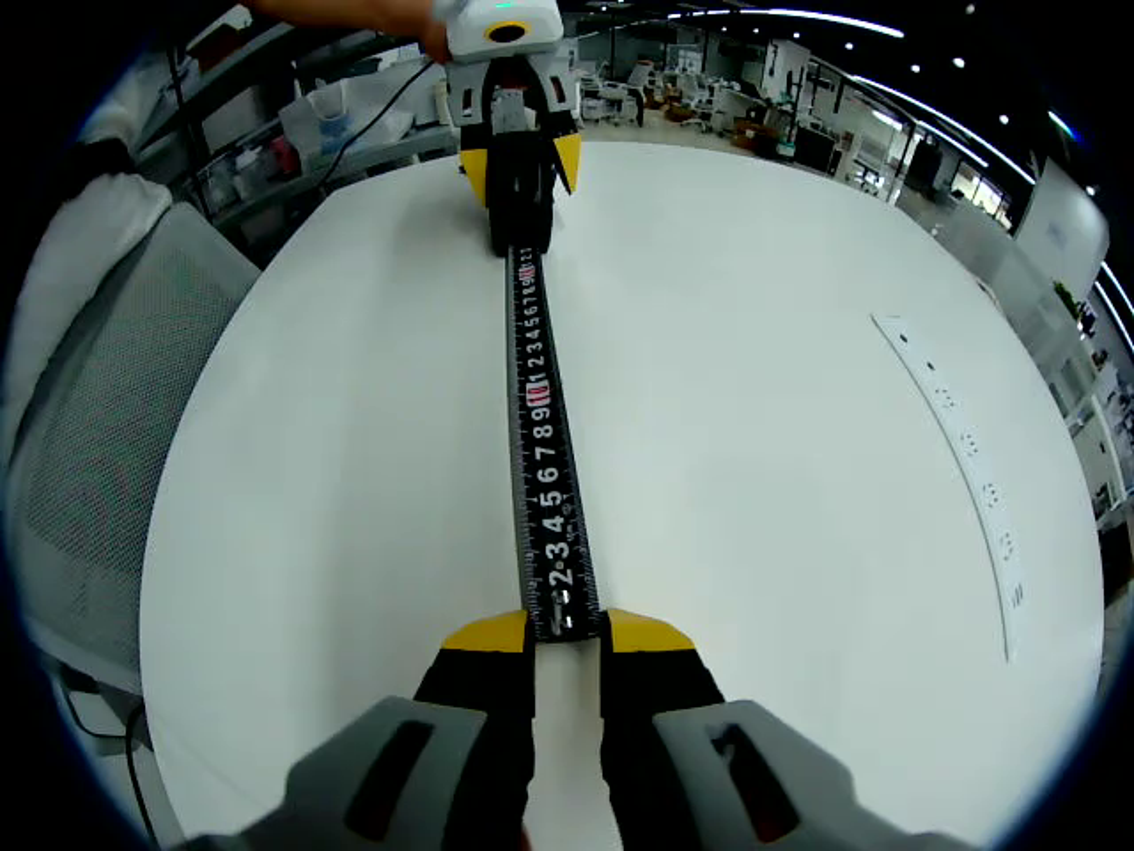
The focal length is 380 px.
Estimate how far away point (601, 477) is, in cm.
15.6
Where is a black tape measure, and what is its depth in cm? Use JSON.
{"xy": [557, 577], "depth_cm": 12.3}
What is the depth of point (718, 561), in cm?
13.7
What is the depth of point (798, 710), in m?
0.10
